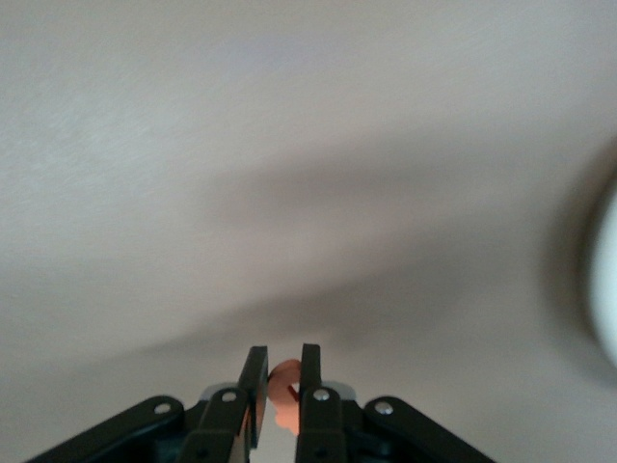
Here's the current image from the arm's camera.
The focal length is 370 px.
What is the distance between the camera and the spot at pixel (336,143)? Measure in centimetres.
20.4
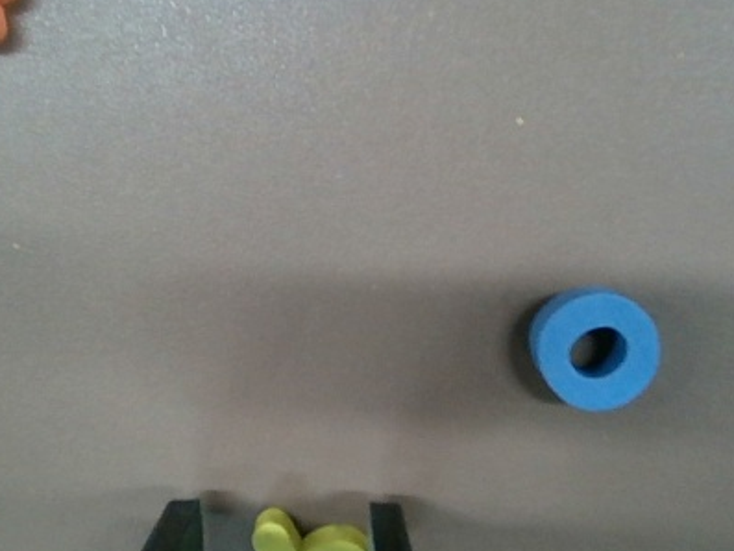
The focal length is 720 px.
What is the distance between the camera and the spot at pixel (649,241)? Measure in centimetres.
15.2
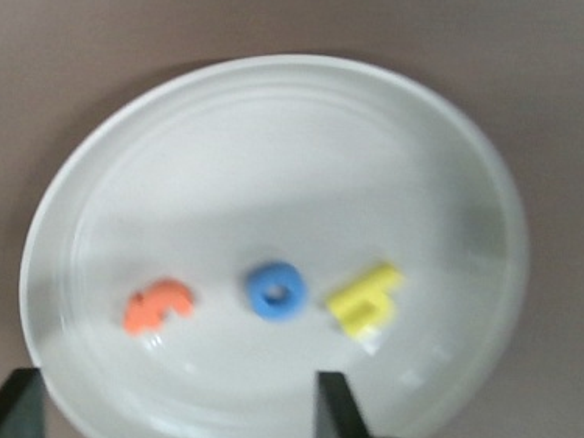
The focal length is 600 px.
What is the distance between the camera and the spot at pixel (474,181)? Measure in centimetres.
24.9
